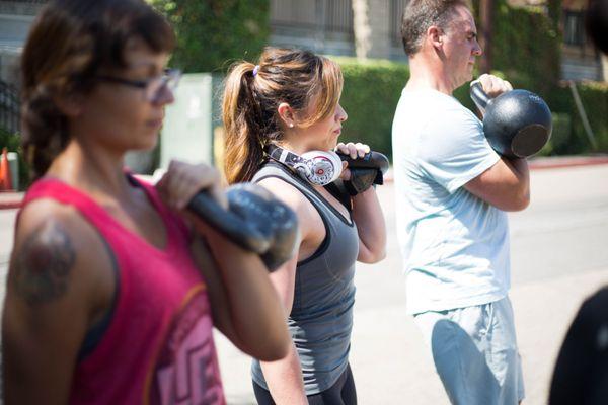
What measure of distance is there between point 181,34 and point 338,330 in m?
14.8

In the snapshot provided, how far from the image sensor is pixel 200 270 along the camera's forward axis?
1525 mm

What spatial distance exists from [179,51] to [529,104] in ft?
47.6

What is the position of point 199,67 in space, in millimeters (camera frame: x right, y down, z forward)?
(-2353, -3035, 16891)

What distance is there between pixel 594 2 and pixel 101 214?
1.06 m

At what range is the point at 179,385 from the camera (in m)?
1.42

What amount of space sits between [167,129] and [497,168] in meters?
13.2

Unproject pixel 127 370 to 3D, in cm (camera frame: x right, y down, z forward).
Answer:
(-31, 30, 133)

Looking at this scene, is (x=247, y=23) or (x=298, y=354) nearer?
(x=298, y=354)

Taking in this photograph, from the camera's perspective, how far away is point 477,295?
2.70m

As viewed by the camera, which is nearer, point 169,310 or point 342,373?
point 169,310

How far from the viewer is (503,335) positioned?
2.69m

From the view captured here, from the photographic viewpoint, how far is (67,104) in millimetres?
1361

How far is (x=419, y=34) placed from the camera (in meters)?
3.06

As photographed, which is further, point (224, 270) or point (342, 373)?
point (342, 373)

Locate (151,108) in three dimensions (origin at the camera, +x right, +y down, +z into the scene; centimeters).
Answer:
(-29, -18, 143)

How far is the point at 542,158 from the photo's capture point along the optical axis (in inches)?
875

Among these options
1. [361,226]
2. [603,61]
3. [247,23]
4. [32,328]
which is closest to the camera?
[32,328]

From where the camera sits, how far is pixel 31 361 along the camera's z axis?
50.4 inches

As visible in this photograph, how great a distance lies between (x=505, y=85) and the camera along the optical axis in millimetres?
2992

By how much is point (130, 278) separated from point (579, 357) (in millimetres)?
893

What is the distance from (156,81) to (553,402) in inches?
40.2

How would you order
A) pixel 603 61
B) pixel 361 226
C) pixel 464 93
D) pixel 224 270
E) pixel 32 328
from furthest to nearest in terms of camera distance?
pixel 603 61 → pixel 464 93 → pixel 361 226 → pixel 224 270 → pixel 32 328
